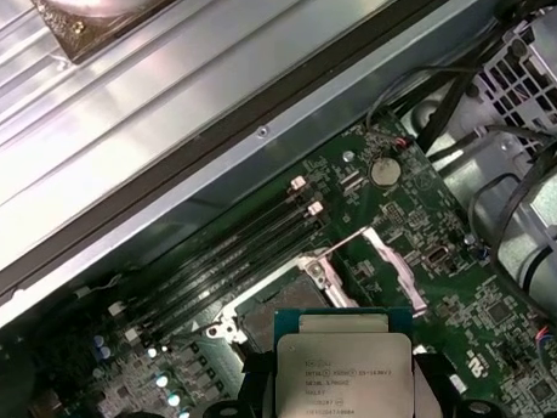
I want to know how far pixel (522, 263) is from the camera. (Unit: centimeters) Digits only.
33.0
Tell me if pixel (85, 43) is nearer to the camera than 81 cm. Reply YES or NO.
YES
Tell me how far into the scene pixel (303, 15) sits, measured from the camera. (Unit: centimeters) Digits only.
35.3
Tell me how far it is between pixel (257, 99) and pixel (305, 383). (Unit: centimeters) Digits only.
10.8
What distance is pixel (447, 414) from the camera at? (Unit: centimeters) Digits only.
10.9
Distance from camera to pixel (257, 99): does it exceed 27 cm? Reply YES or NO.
NO
